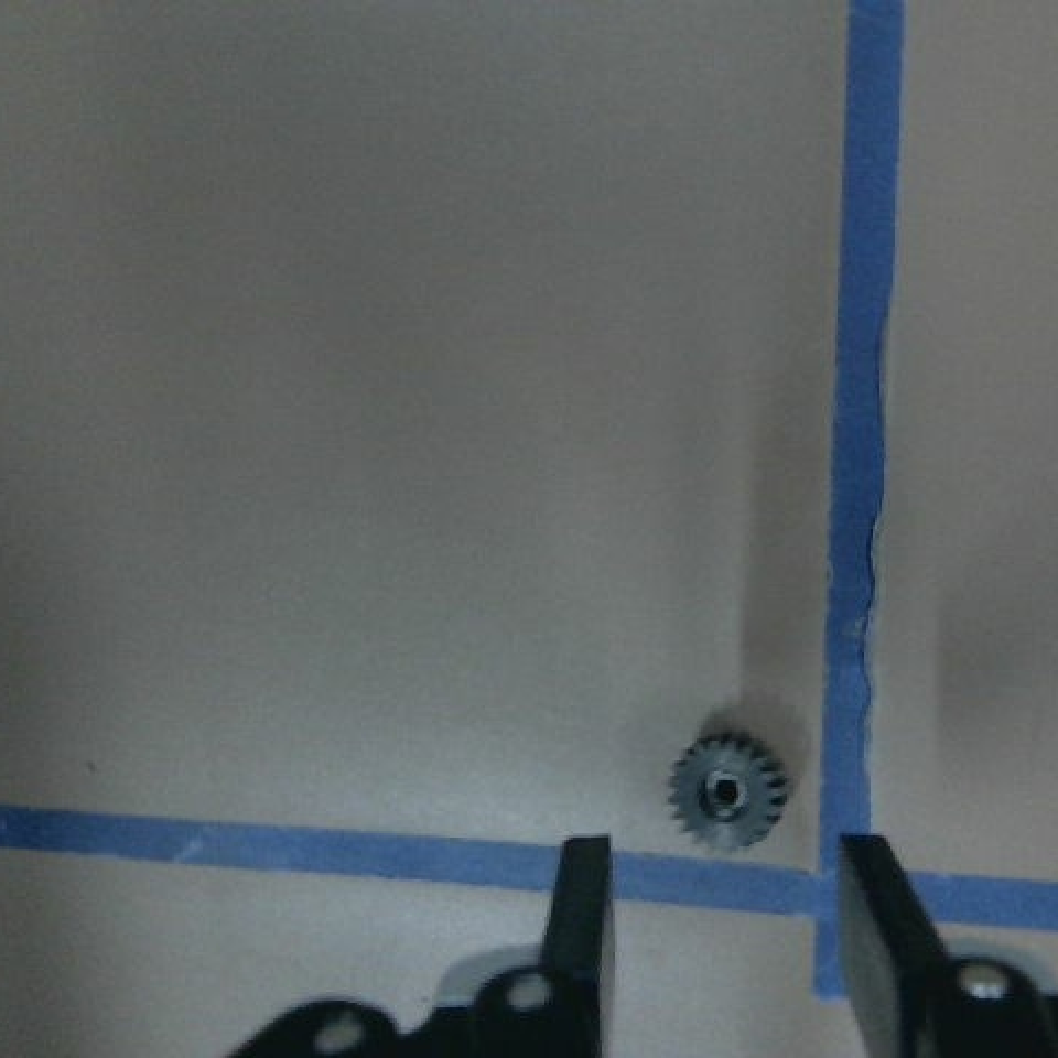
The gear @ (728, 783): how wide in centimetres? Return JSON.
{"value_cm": 2.2}
